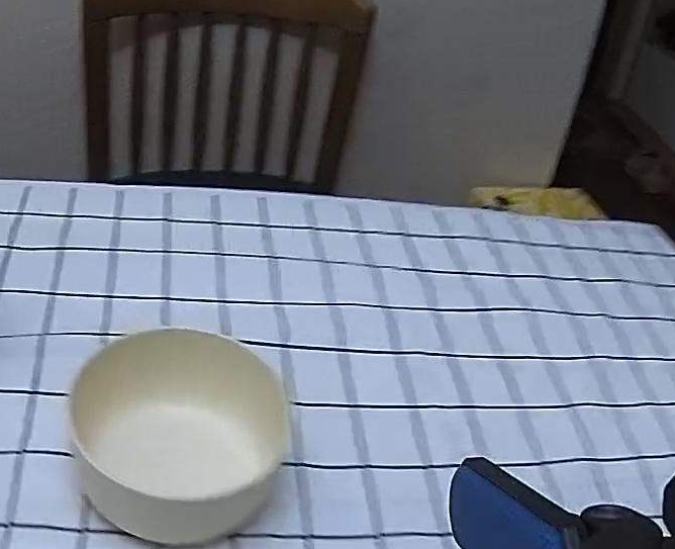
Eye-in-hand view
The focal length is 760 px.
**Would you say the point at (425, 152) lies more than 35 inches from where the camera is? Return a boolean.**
true

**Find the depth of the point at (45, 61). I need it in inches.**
44.3 inches

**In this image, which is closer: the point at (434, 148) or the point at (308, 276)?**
the point at (308, 276)

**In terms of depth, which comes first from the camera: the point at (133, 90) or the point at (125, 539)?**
the point at (125, 539)

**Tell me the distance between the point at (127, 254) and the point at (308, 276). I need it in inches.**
5.2 inches

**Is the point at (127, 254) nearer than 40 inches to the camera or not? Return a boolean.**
true

